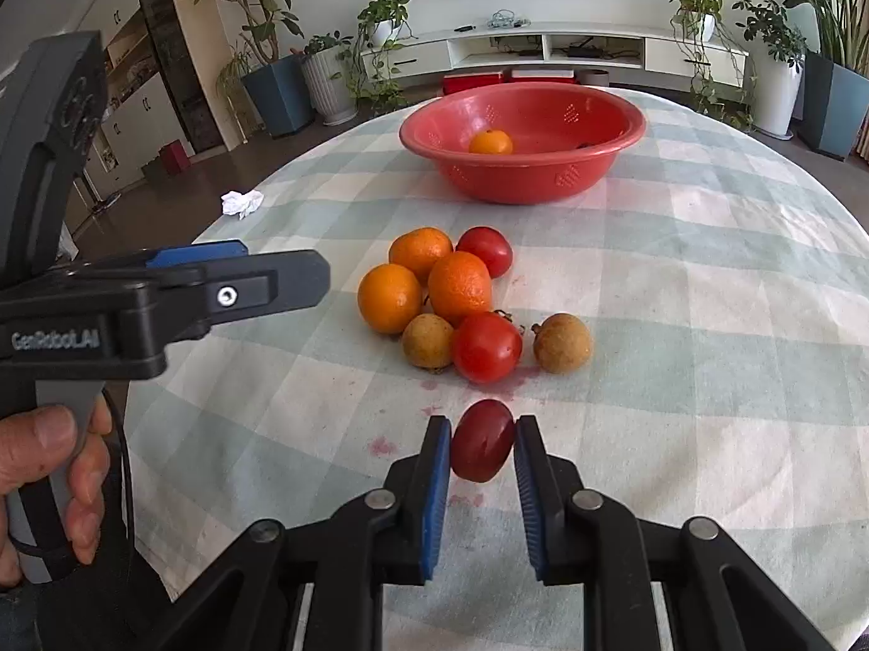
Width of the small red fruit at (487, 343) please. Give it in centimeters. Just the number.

3.2

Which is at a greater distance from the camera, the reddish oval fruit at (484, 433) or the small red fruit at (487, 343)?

small red fruit

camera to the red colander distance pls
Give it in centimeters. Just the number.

33.4

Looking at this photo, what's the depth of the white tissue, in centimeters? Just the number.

33.0

